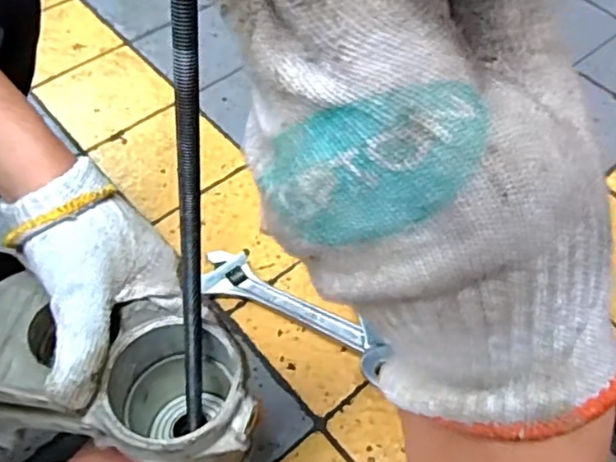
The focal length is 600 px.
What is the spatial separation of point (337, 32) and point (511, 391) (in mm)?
103

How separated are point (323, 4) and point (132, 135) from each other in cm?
70.1

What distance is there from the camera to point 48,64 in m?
0.87

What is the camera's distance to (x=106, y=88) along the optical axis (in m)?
0.84

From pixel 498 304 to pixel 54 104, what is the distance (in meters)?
0.81

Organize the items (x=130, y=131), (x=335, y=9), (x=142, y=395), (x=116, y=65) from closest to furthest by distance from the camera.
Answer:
(x=335, y=9), (x=142, y=395), (x=130, y=131), (x=116, y=65)

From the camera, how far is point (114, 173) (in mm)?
748

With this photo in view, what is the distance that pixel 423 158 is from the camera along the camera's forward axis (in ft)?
0.42

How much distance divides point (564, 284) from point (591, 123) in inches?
29.40

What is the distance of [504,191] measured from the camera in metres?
0.14

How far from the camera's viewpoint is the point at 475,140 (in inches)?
5.12

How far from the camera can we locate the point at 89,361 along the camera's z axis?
0.31m

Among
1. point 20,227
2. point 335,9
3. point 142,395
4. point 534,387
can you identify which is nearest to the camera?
point 335,9

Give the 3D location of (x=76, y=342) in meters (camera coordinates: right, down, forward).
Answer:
(-0.119, 0.058, 0.317)

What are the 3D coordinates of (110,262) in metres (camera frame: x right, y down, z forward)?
(-0.107, 0.017, 0.336)

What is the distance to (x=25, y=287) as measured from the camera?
360 millimetres

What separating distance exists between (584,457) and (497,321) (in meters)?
0.05

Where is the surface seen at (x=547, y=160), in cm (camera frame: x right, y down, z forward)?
(5.6, -1.6, 13.9)

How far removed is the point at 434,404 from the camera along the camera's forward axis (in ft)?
0.56

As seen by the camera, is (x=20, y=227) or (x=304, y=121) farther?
(x=20, y=227)

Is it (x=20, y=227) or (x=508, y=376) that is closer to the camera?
(x=508, y=376)

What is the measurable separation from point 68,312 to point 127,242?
4.9 centimetres

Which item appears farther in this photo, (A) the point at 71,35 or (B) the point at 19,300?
(A) the point at 71,35
